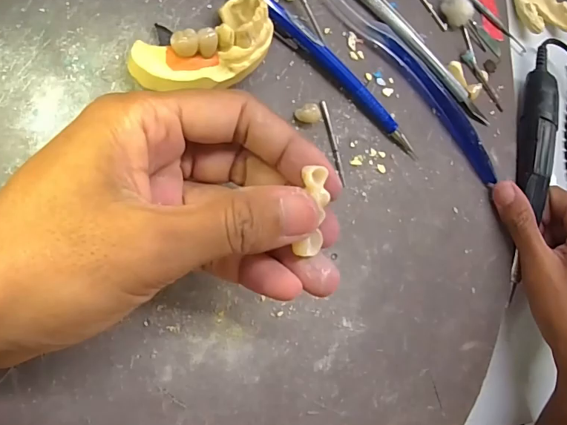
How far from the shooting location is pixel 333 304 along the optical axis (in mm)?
219

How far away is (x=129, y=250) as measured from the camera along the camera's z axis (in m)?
0.112

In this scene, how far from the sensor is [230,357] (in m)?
0.197

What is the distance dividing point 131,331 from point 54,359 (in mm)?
35

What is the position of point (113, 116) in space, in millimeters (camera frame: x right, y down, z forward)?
(-50, -30, 129)

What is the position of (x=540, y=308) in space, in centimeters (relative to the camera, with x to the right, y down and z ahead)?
(15.9, 5.0, 24.1)

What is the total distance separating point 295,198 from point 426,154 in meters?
0.129

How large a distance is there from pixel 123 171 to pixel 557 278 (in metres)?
0.242

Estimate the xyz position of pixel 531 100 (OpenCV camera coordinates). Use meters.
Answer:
(0.172, -0.079, 0.272)

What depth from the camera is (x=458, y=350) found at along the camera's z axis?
256 mm

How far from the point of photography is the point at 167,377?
185mm

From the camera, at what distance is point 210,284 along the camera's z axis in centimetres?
19.2

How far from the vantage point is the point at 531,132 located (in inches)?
10.60

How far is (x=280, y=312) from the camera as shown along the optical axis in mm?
206

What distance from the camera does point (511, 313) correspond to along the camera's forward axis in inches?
11.55
